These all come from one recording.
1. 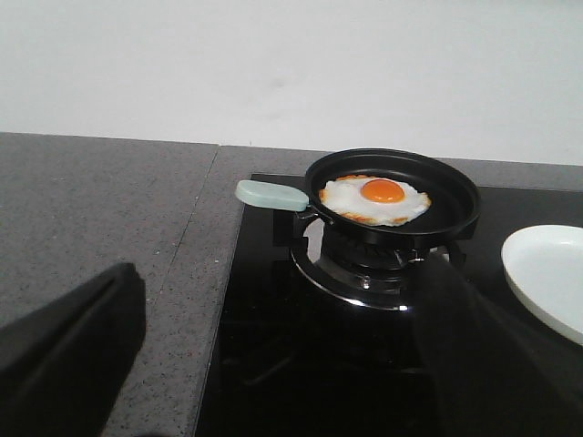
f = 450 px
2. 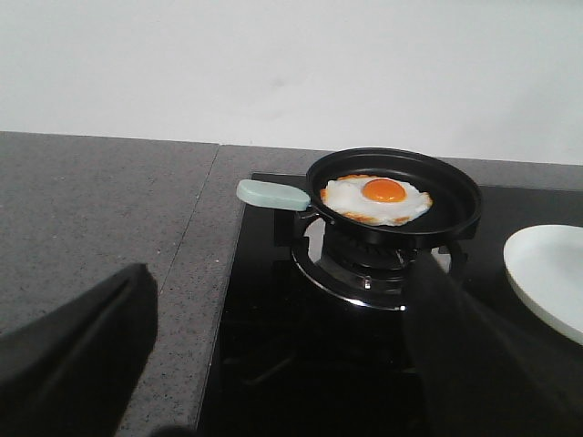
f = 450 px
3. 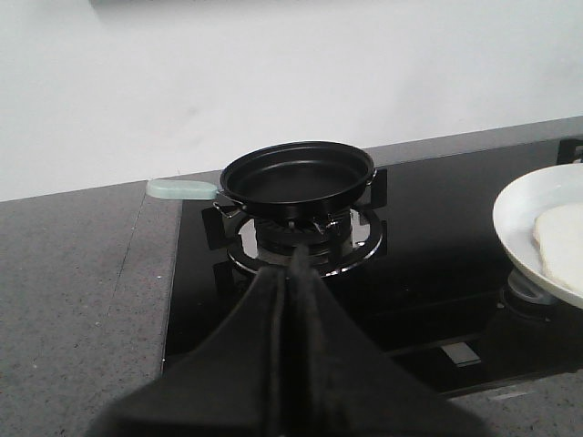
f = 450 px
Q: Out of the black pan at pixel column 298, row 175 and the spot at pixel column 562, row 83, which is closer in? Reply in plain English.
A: Looking at the black pan at pixel column 298, row 175 and the spot at pixel column 562, row 83, the camera sits closer to the black pan at pixel column 298, row 175.
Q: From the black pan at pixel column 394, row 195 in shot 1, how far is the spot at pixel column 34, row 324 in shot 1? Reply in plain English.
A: The actual distance between the black pan at pixel column 394, row 195 in shot 1 and the spot at pixel column 34, row 324 in shot 1 is close to 38.7 centimeters.
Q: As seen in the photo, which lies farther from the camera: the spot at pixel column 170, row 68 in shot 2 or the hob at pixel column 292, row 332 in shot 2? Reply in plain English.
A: Of the two, the spot at pixel column 170, row 68 in shot 2 and the hob at pixel column 292, row 332 in shot 2, the farther is the spot at pixel column 170, row 68 in shot 2.
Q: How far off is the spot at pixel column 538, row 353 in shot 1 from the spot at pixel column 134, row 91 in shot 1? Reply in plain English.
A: distance from the spot at pixel column 134, row 91 in shot 1 to the spot at pixel column 538, row 353 in shot 1 is roughly 68.2 centimeters
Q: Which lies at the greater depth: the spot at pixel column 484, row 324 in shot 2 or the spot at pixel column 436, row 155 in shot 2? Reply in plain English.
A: Between the spot at pixel column 484, row 324 in shot 2 and the spot at pixel column 436, row 155 in shot 2, the object deeper in the scene is the spot at pixel column 436, row 155 in shot 2.
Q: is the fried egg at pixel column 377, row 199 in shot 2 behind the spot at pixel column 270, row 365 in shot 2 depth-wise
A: Yep.
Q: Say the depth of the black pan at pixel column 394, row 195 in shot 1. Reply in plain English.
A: The picture puts the black pan at pixel column 394, row 195 in shot 1 at a depth of 43.5 centimeters.
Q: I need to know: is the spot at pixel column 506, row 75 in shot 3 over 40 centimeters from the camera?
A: Yep.
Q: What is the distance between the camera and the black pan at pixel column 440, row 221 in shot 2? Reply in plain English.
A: The picture puts the black pan at pixel column 440, row 221 in shot 2 at a depth of 42.2 centimeters.
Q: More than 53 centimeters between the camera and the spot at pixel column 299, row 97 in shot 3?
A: Yep.
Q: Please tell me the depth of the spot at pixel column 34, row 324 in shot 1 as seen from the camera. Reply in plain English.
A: The camera sees the spot at pixel column 34, row 324 in shot 1 at a depth of 7.5 centimeters.
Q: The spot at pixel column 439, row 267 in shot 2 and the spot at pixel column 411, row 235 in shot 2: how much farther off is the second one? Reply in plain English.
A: The extra depth of the spot at pixel column 411, row 235 in shot 2 over the spot at pixel column 439, row 267 in shot 2 is 25.2 centimeters.
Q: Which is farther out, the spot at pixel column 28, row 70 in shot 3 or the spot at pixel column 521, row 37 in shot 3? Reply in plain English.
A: In terms of distance to the camera, between the spot at pixel column 28, row 70 in shot 3 and the spot at pixel column 521, row 37 in shot 3 the larger belongs to the spot at pixel column 521, row 37 in shot 3.
